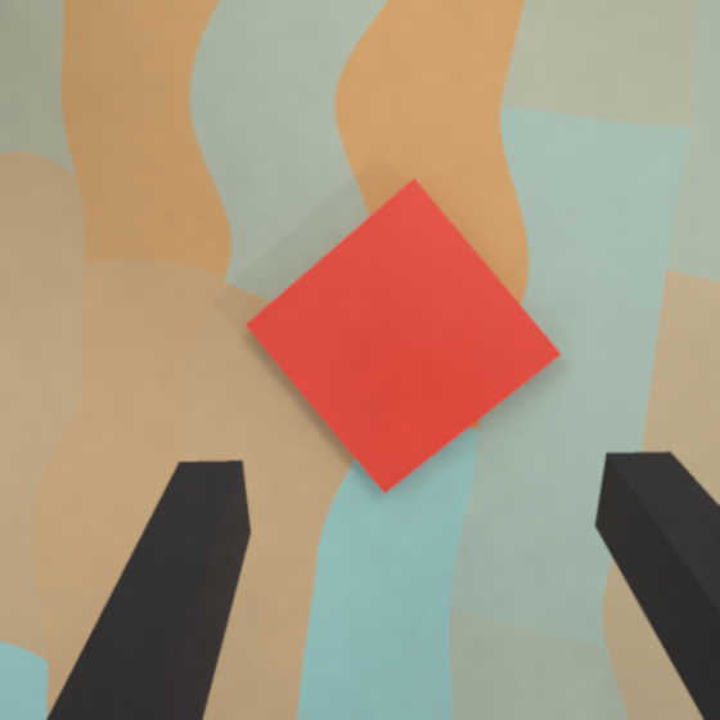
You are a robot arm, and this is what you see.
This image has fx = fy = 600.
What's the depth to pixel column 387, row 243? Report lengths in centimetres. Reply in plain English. In camera coordinates, pixel column 387, row 243 has a depth of 19.3 centimetres.
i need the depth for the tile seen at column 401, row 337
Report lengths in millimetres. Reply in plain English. The tile seen at column 401, row 337 lies at roughly 195 millimetres from the camera.
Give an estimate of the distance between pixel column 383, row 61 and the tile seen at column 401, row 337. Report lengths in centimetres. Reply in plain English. Measured point to point, pixel column 383, row 61 and the tile seen at column 401, row 337 are 9.1 centimetres apart.
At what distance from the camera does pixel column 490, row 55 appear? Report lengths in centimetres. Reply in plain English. Measured from the camera, pixel column 490, row 55 is 19.2 centimetres away.
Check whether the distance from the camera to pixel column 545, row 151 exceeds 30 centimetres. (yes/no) no
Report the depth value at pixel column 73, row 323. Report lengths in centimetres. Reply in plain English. The range from the camera to pixel column 73, row 323 is 21.4 centimetres.
